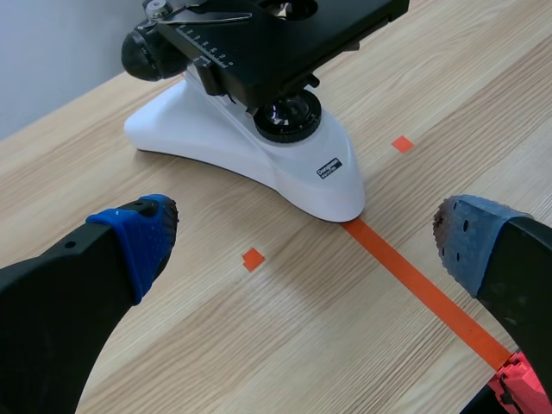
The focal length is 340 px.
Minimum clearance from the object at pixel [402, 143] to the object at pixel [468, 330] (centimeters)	10
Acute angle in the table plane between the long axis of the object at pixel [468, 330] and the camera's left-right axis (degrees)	52
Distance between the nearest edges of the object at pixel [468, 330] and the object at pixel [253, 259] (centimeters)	9
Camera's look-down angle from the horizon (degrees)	58
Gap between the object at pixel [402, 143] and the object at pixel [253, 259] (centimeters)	20
